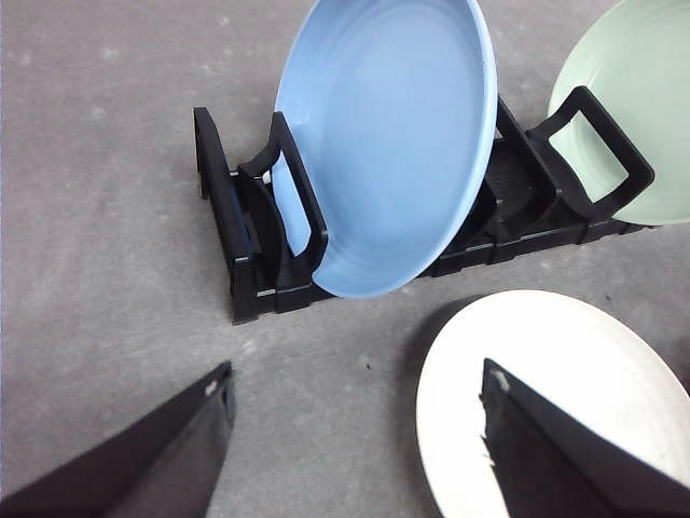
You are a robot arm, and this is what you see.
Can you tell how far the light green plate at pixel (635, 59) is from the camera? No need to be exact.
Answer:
429 mm
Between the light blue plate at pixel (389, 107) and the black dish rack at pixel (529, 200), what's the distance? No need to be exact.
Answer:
154 mm
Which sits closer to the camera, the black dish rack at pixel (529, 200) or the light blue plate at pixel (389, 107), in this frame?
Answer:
The light blue plate
